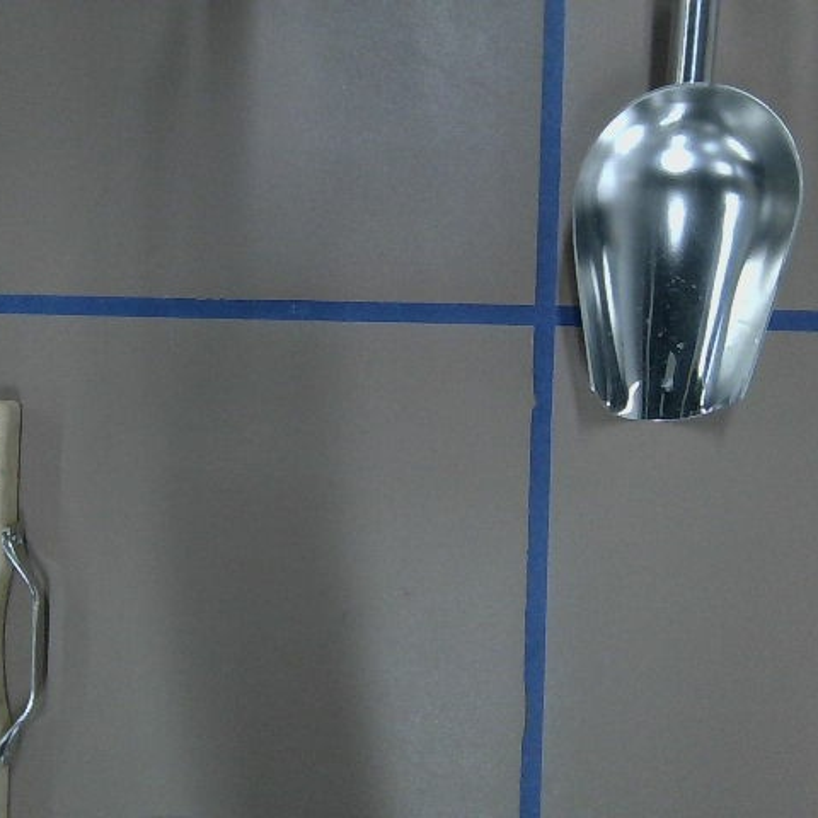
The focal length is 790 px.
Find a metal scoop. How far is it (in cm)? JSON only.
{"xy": [691, 179], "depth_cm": 34.9}
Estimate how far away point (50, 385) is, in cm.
40.0
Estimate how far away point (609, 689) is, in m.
0.382
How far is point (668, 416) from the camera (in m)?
0.367
